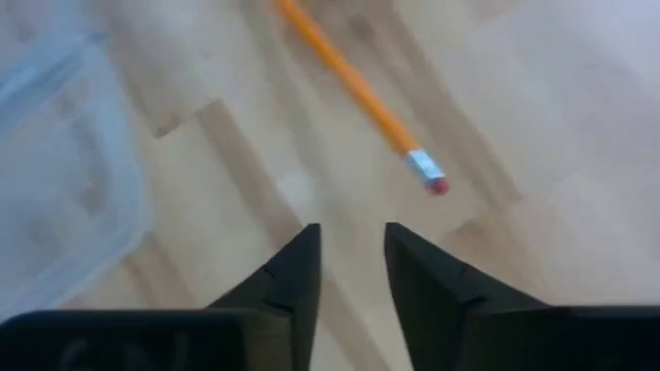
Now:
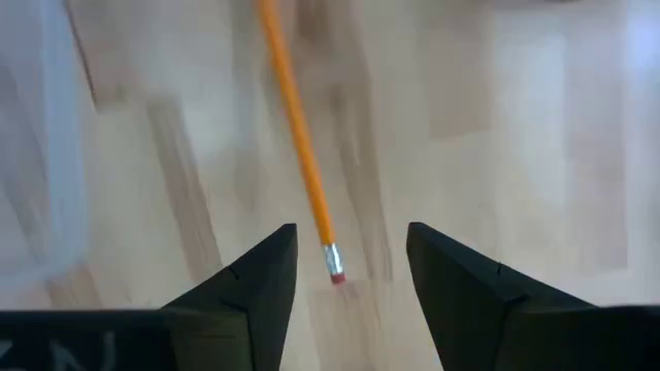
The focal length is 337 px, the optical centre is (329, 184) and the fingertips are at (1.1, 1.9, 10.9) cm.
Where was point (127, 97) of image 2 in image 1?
[181, 120]
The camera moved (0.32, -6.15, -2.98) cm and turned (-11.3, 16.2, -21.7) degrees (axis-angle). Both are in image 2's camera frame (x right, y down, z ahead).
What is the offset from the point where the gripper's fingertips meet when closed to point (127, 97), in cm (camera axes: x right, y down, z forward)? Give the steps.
In image 1: (181, 120)
Lens distortion: small
Corrected for the turn = (181, 120) rotated by (11.3, -16.2, 21.7) degrees = (91, -58)
Disparity in y = -58 - 97 = -155 px
Pixels from centre = -58 - 184 = -242 px
Depth = (focal length * move down - pixels from centre * move ahead) / disparity = (337 * (-6.15) - (-242) * (-2.98)) / (-155) = (-2072.55 - 721.16) / (-155) = -2793.71 / (-155) = 18.0 cm
Right of the camera = (x - centre x) * depth / focal length = (127 - 329) * 18.0 / 337 = -10.8 cm
Down from the camera = (y - centre y) * depth / focal length = (97 - 184) * 18.0 / 337 = -4.6 cm
From the fingertips = (right, down, depth) - fingertips = (-10.8, -4.6, 18.0) - (1.1, 1.9, 10.9) = (-11.9, -6.5, 7.1) cm
Would the fingertips close on that exact spot? no
